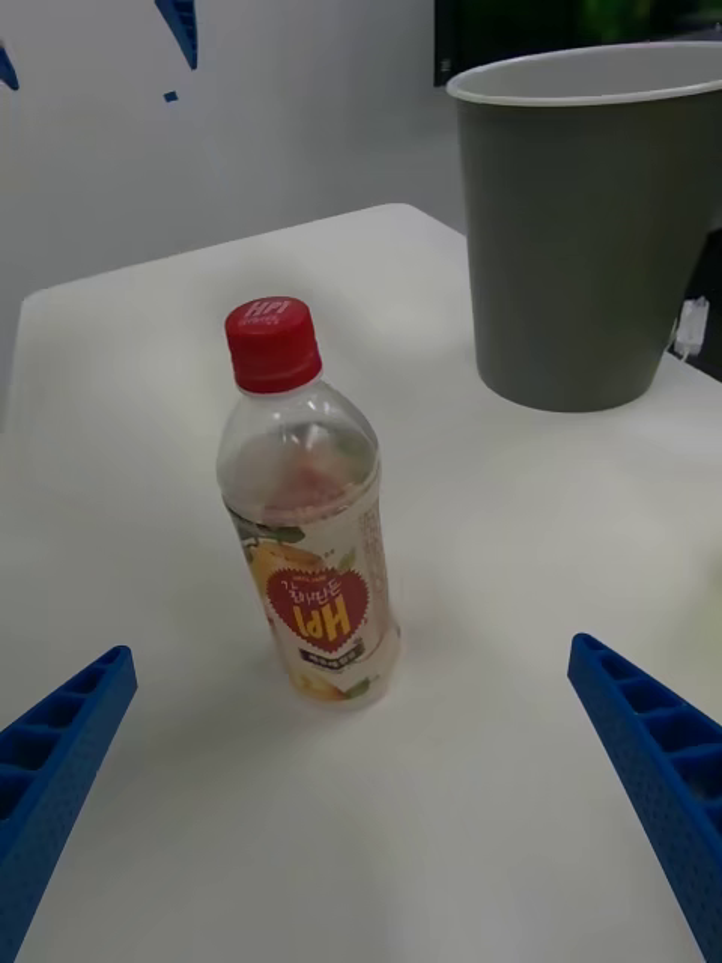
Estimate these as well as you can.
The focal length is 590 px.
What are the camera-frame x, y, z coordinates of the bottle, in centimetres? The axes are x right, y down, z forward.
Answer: (-2.0, -0.2, 21.5)
